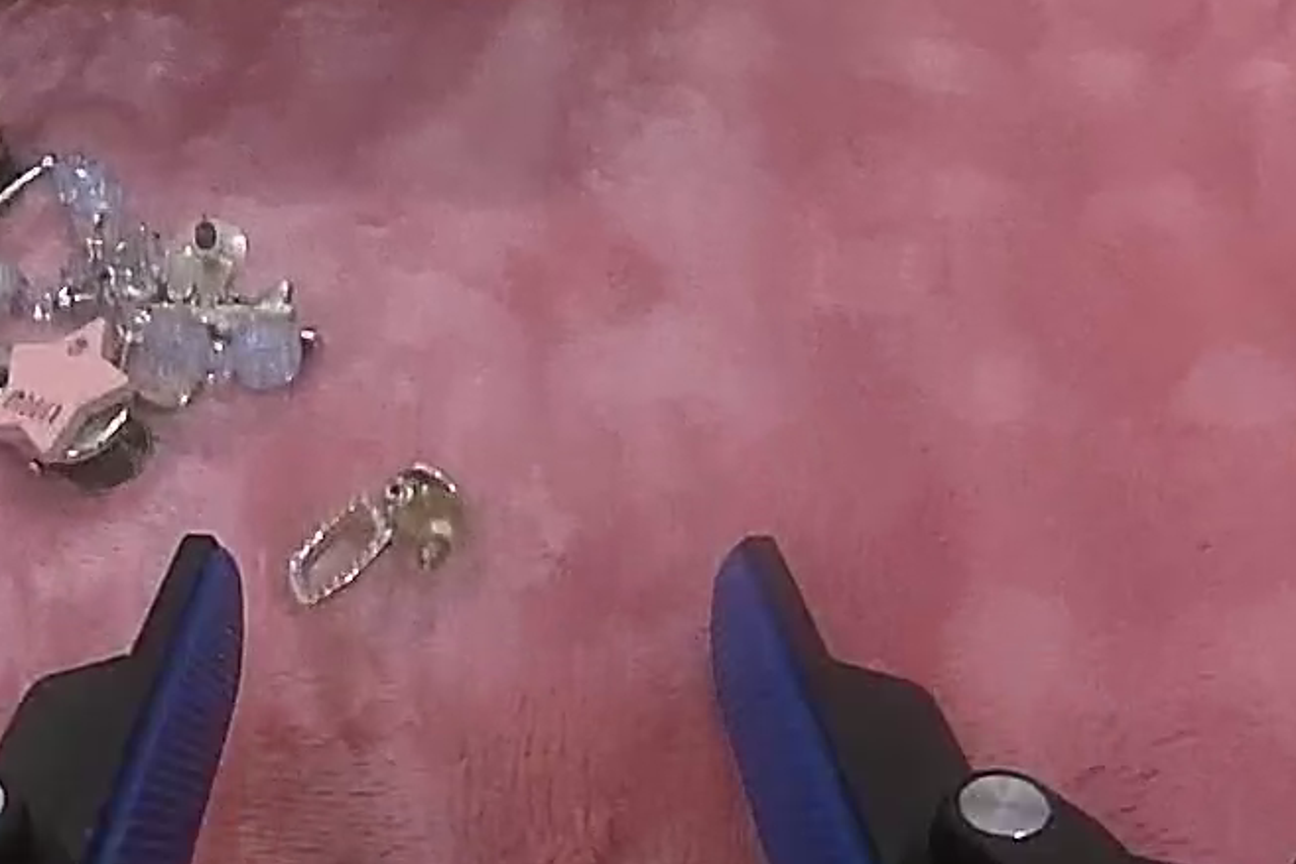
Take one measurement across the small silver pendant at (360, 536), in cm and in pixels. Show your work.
True span ≈ 2.2 cm
Opposite edges: (291, 558), (464, 504)
Apparent span = sqrt((464 - 291)^2 + (558 - 504)^2) = 181 px
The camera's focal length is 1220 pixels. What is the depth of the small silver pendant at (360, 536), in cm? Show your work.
Distance from the camera = focal length * true span / apparent span = 1220 * 2.2 / 181 = 14.8 cm
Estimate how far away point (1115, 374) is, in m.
0.14
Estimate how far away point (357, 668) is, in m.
0.13
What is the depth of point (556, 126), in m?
0.19
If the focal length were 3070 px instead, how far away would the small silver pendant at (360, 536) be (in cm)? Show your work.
Distance from the camera = focal length * true span / apparent span = 3070 * 2.2 / 181 = 37.3 cm
